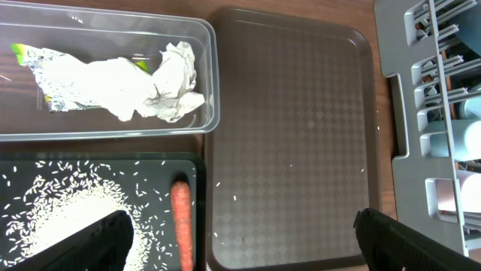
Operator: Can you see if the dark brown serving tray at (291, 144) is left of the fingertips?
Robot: No.
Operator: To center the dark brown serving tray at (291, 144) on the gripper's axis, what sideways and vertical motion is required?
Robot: 3.2 inches right and 4.6 inches down.
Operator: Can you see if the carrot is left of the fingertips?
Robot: Yes.
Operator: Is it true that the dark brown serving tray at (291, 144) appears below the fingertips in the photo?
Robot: No.
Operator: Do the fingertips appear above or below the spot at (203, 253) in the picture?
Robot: Above.
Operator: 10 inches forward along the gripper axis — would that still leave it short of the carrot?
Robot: No.
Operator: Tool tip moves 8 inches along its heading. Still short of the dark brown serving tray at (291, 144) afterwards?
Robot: Yes.
